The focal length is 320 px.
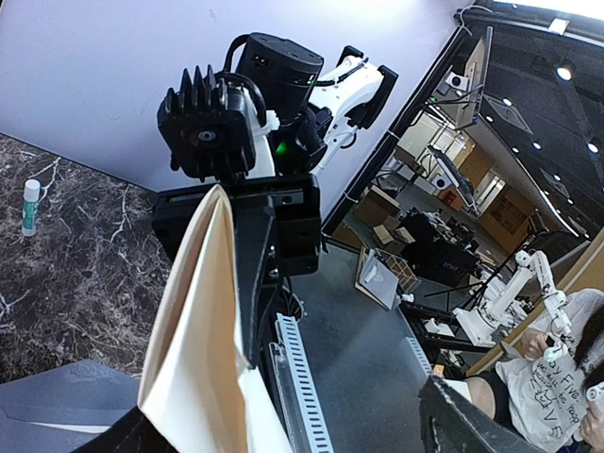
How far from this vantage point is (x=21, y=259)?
343 mm

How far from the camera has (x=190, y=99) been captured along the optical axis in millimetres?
113

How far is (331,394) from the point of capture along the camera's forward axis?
1.566 feet

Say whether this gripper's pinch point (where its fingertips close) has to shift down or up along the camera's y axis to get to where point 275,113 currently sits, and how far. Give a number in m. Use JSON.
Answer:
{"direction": "up", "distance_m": 0.135}

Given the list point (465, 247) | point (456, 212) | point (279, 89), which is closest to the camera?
point (279, 89)

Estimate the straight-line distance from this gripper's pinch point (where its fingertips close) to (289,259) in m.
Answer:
0.123

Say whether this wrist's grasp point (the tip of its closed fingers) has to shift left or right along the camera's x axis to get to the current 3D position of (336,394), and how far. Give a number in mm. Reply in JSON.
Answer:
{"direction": "right", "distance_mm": 67}

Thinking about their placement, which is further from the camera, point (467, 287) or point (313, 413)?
point (467, 287)

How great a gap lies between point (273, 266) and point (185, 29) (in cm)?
59.0

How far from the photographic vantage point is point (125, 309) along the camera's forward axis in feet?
1.311

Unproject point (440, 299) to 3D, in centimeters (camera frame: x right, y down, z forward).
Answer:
(157.4, 77.0, 319.7)

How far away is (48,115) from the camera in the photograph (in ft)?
1.851

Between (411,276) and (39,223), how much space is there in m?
3.032

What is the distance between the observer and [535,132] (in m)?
3.919

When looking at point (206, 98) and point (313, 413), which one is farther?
point (313, 413)

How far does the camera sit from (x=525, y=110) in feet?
12.481

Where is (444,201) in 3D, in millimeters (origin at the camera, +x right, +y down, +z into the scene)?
(2411, -427, 4833)

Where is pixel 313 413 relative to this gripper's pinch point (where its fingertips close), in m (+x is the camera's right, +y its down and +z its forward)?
(0.027, 0.220, 0.333)

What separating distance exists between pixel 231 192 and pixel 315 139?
149mm

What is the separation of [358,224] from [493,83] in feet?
10.779

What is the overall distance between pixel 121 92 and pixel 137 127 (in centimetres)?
9.1

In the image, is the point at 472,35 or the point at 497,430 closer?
the point at 497,430

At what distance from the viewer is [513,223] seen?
14.752 ft

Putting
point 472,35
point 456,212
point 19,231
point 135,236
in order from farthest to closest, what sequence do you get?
point 456,212
point 472,35
point 135,236
point 19,231

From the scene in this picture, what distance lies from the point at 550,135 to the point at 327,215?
472.6 cm

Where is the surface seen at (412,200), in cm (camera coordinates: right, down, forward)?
(169.2, -39.2, 440.6)

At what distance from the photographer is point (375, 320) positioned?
72.9cm
